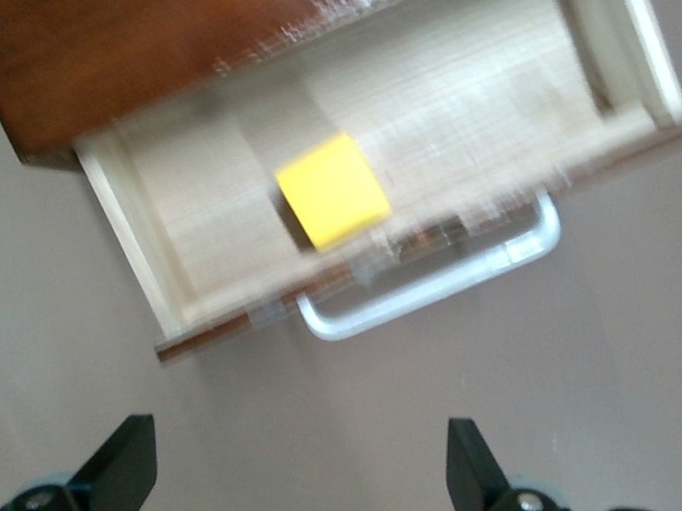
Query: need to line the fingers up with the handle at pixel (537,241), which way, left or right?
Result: The handle at pixel (537,241)? right.
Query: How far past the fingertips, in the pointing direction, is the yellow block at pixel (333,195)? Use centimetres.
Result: Around 13.2 centimetres to go.
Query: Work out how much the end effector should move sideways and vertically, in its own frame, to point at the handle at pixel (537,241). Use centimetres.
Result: It's 13.3 centimetres right and 4.8 centimetres up in the gripper's frame.
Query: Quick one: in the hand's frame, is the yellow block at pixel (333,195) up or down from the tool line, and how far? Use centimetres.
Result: Move the gripper 7.6 centimetres up.
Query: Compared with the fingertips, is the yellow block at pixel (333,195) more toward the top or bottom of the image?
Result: The yellow block at pixel (333,195) is nearer the top of the image than the fingertips.
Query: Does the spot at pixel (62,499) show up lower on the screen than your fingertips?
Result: Yes.
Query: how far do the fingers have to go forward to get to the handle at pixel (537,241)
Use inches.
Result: Approx. 5.7 inches.
